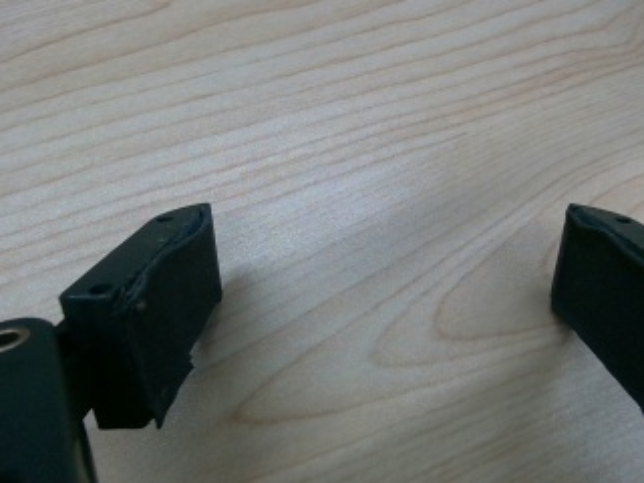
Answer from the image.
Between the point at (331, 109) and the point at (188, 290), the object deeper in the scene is the point at (331, 109).
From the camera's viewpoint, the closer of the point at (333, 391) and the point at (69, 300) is the point at (69, 300).
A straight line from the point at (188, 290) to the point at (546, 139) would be 104 mm long.
